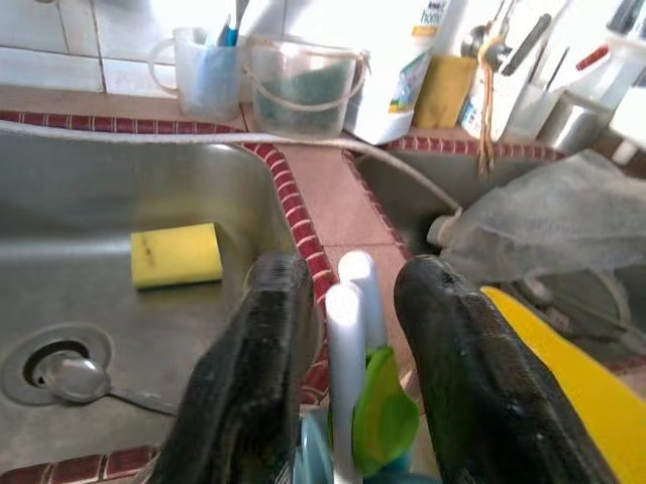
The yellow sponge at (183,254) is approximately 9.0 cm in width.
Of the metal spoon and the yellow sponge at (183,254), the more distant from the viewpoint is the yellow sponge.
